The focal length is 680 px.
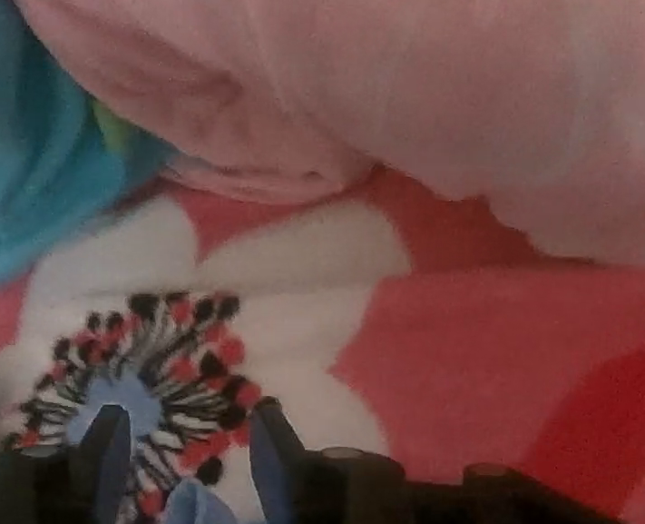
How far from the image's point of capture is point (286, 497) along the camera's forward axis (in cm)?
9.7

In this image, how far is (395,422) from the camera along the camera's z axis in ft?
0.641

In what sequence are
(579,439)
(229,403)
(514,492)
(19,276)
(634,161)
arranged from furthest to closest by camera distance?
(19,276), (229,403), (579,439), (634,161), (514,492)

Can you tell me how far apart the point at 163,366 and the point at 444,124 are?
0.149m

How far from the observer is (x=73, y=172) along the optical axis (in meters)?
0.247

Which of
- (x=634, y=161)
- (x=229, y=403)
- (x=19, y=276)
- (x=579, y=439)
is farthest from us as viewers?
(x=19, y=276)

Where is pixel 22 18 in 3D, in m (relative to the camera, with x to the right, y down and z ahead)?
(-0.084, -0.071, 0.172)

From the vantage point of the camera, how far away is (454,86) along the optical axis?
0.127 m

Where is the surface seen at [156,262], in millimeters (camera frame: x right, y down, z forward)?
(-69, 0, 277)

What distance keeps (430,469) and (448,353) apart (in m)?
0.034

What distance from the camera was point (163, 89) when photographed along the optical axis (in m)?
0.209

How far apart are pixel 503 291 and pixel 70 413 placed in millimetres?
177

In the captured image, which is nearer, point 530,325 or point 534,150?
point 534,150

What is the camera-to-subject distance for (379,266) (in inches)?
8.65

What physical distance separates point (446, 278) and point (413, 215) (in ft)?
0.106

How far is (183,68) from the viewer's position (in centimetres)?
19.1

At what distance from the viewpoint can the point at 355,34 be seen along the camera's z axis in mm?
126

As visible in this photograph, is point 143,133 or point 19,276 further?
point 19,276

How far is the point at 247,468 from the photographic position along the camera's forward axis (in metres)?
0.209

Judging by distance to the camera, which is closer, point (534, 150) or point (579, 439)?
point (534, 150)

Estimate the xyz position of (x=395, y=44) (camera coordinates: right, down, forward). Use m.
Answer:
(0.015, -0.041, 0.124)

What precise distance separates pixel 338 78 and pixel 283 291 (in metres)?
0.108

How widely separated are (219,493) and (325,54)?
5.57 inches
